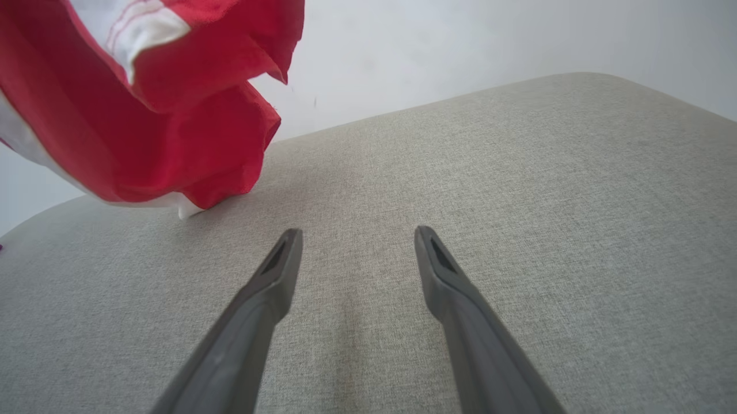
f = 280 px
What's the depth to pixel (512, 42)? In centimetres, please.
Estimated at 47 centimetres.
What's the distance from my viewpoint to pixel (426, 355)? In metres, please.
0.14 metres, roughly.
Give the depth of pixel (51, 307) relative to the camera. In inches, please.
Roughly 9 inches.
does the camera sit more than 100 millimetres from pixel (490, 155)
yes
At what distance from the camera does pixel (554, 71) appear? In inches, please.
19 inches.
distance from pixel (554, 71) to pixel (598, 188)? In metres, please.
Somewhere around 0.43 metres.
